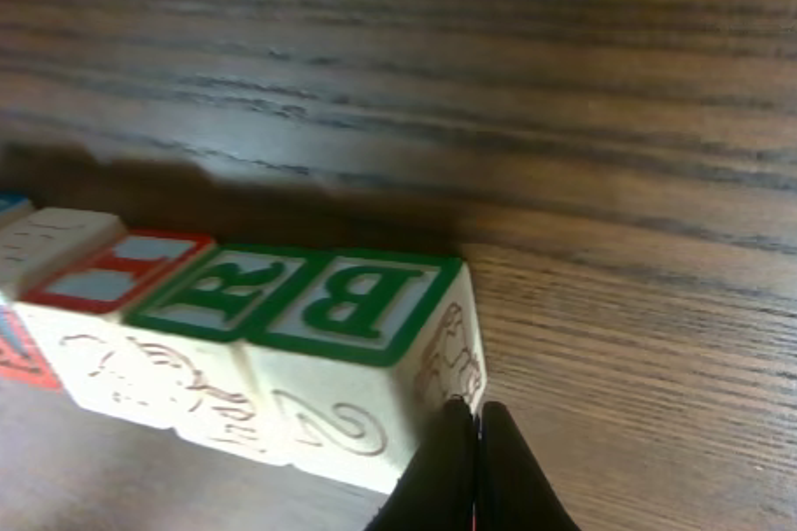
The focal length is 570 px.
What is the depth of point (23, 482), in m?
0.28
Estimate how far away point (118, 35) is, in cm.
11.0
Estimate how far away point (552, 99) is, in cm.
8.4
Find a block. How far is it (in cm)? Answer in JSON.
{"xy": [74, 311], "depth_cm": 10.8}
